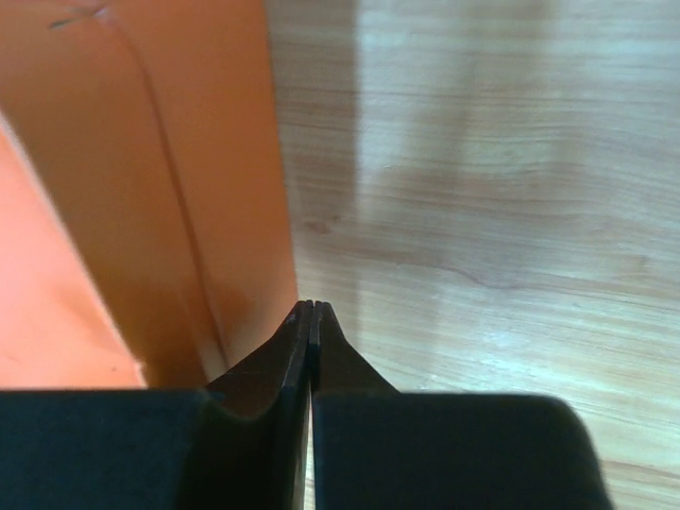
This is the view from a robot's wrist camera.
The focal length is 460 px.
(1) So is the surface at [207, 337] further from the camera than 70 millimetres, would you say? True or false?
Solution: true
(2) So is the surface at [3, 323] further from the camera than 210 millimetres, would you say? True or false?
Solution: false
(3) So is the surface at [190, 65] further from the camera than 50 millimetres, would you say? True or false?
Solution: true
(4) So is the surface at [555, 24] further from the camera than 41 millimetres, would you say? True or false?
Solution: true
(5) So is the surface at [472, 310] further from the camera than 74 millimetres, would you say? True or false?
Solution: true
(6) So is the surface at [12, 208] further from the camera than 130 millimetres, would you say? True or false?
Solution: false
